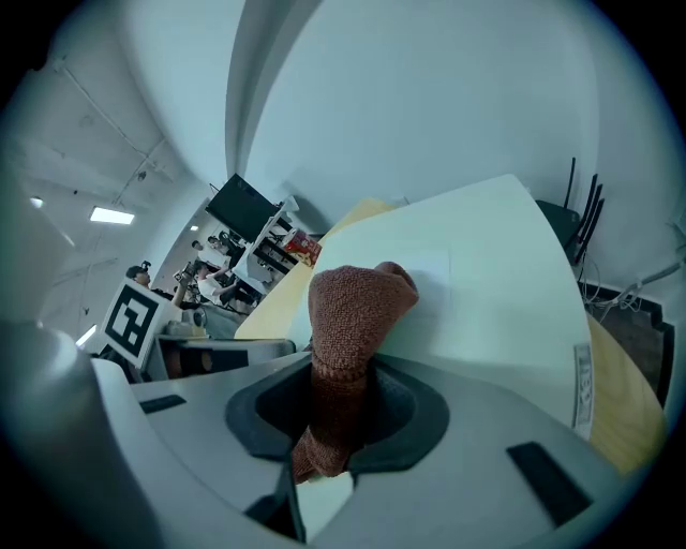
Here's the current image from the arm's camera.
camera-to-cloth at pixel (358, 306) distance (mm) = 78
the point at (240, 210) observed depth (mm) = 1168
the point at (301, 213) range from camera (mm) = 1878
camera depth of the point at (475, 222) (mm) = 99
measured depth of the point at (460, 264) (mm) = 95
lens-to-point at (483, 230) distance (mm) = 92
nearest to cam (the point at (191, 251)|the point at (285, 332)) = point at (285, 332)
